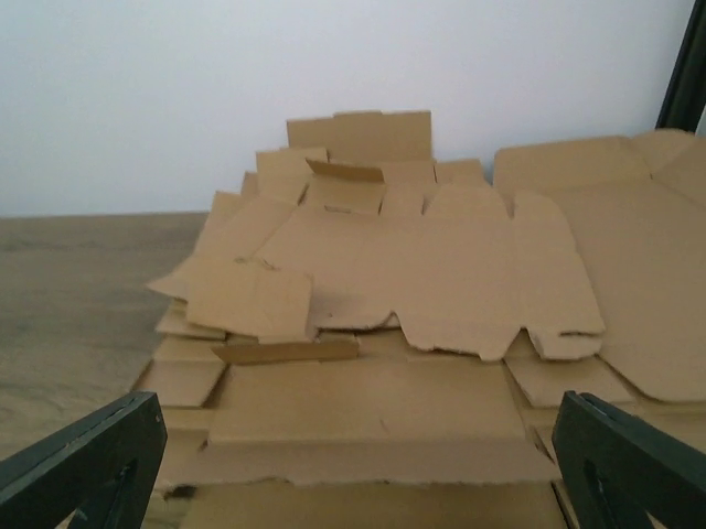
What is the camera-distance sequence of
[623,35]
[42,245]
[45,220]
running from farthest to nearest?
[45,220]
[42,245]
[623,35]

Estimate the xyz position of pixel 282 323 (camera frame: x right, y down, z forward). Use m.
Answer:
(-0.045, 0.039, 0.284)

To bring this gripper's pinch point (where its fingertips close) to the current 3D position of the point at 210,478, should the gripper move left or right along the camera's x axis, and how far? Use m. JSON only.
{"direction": "left", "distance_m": 0.062}

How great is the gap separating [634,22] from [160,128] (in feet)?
1.835

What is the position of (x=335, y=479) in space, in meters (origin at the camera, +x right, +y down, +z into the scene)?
(-0.006, 0.089, 0.178)

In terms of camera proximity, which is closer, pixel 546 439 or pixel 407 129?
pixel 546 439

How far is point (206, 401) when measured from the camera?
0.267 m

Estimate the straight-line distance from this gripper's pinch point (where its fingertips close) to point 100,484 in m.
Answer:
0.050

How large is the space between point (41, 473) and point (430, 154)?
1.713 ft

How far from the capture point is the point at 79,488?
0.071 m

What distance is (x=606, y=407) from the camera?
84mm

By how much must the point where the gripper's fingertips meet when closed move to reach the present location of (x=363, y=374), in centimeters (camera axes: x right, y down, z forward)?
(0.7, 3.7, 18.6)

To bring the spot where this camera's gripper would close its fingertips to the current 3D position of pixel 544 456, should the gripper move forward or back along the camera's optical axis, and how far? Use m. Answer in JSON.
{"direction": "forward", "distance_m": 0.117}

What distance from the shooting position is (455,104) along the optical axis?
51.1cm

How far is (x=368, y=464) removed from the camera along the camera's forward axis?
0.197 m

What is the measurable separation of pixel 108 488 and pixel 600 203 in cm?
49.2

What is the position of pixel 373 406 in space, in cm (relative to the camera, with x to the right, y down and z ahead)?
(1.4, 8.5, 25.9)

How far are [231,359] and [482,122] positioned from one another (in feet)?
1.337

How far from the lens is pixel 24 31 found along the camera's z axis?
492 mm

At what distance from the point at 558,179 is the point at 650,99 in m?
0.146

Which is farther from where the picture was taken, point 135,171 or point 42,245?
point 135,171

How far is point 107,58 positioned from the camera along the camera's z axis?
50.2 cm

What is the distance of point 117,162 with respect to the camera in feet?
1.862

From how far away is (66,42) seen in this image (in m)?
0.495

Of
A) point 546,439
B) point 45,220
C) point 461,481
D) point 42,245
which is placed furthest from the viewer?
point 45,220

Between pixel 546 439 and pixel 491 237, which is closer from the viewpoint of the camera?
pixel 546 439

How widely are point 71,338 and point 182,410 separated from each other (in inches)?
6.07
